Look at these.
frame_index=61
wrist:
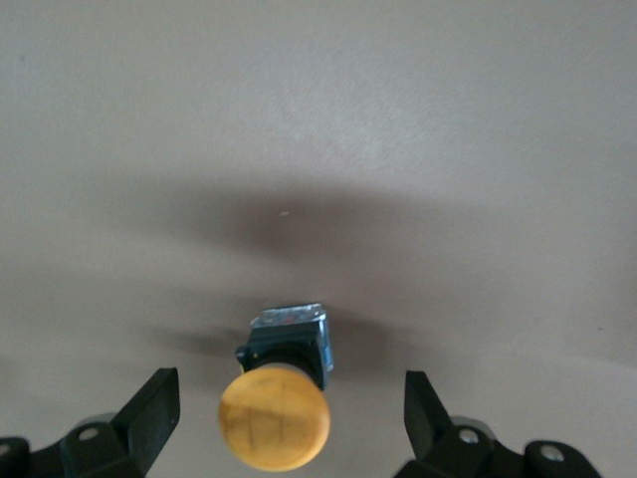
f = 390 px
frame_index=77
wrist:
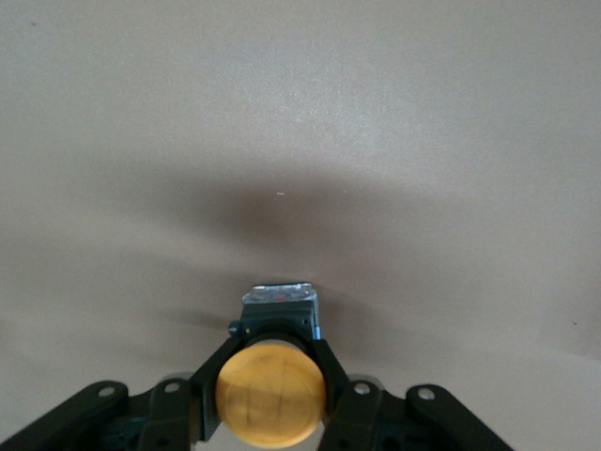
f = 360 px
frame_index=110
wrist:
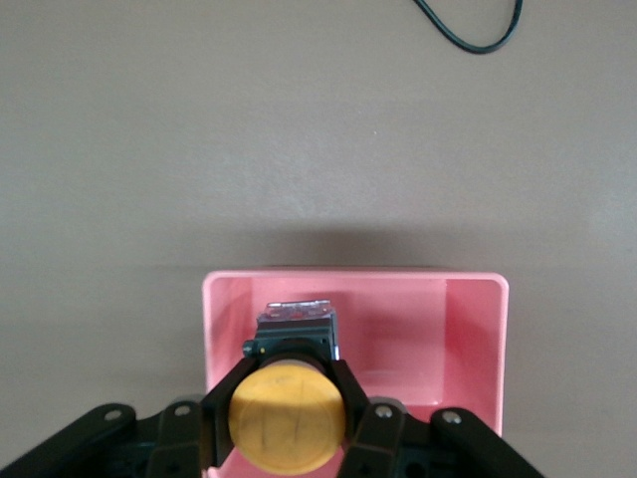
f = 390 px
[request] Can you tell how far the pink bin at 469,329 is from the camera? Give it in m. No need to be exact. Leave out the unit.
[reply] 0.22
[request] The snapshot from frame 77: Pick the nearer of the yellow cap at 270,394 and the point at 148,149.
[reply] yellow cap at 270,394
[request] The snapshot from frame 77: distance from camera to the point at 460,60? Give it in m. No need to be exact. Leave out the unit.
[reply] 0.18
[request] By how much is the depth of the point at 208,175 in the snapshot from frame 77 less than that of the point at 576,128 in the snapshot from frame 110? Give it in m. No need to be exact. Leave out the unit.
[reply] 0.05
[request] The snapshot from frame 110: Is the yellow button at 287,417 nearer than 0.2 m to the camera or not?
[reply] Yes
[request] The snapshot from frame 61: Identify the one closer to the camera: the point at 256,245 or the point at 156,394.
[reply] point at 156,394
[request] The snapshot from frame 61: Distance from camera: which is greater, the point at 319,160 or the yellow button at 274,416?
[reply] point at 319,160
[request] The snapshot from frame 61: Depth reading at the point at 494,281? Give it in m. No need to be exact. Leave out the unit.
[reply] 0.20
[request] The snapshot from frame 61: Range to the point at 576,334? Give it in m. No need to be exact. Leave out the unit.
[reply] 0.20
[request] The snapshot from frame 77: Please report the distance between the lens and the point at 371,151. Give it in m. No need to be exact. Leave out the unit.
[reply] 0.19
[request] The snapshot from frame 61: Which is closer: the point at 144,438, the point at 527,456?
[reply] point at 527,456
